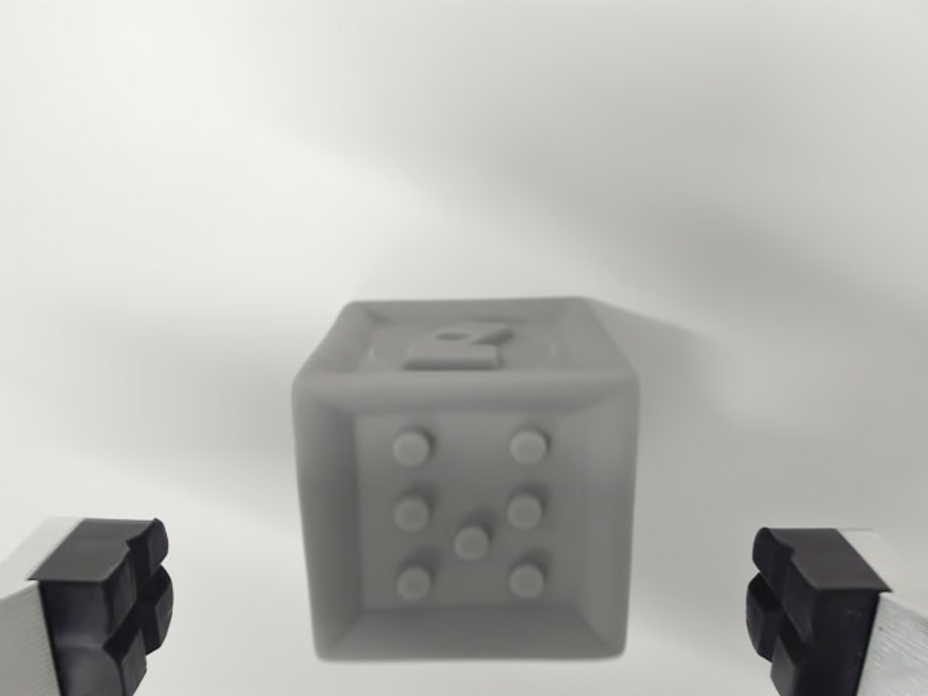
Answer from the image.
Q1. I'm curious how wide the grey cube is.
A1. roughly 5.5cm

